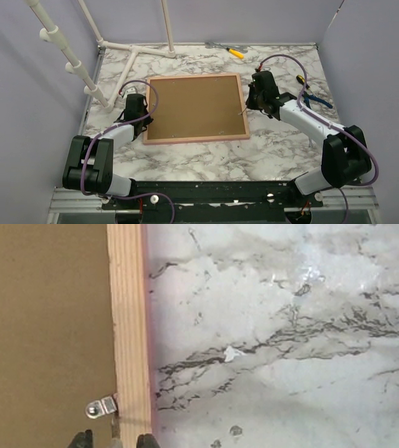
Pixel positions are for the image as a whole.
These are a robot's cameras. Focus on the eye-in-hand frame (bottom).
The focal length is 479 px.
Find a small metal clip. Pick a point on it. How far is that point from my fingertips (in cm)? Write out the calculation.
Where the fingertips would meet: pixel (121, 446), depth ~ 14.9 cm
Small metal clip: pixel (101, 407), depth ~ 22.6 cm
Ahead = object depth - fingertip depth = 22.6 - 14.9 = 7.7 cm
Right of the fingertips ~ -1.2 cm
Down from the fingertips ~ -0.8 cm
Total distance = sqrt(ahead**2 + right**2 + down**2) = sqrt(7.7**2 + (-1.2)**2 + (-0.8)**2) = 7.8 cm
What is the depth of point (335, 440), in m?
0.227
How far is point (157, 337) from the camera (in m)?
0.234
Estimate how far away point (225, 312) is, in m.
0.227
